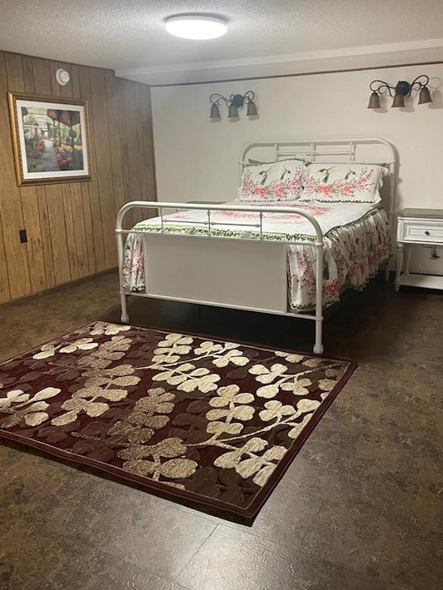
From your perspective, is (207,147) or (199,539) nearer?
(199,539)

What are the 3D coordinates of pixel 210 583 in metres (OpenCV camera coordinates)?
(-0.03, 0.87, 1.58)

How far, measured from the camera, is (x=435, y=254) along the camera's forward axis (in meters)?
4.60

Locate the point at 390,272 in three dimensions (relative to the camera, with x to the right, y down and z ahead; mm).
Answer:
(1641, -220, 4891)

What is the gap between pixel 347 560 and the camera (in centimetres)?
164

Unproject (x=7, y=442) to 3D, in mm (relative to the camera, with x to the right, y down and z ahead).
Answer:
(-957, 659, 2343)

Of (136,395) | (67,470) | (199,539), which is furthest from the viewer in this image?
(136,395)

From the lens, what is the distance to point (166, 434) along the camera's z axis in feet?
7.71

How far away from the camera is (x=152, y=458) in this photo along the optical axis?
2188 millimetres

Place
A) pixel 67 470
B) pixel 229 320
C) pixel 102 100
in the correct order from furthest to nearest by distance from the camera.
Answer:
pixel 102 100
pixel 229 320
pixel 67 470

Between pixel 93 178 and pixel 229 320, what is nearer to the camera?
pixel 229 320

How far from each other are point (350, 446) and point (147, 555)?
3.20ft

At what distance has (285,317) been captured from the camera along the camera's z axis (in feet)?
12.6

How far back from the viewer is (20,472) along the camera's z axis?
2144 mm

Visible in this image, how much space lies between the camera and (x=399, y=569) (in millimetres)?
1592

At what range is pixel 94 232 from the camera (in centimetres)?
508

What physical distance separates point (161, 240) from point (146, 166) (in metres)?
2.47

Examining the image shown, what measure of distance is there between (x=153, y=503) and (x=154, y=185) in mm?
4474

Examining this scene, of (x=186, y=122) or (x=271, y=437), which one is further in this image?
(x=186, y=122)

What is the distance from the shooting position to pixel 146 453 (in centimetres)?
222

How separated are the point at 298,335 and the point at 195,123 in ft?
10.0

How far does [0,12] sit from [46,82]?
4.95 ft

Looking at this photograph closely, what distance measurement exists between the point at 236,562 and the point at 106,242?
4.04 m
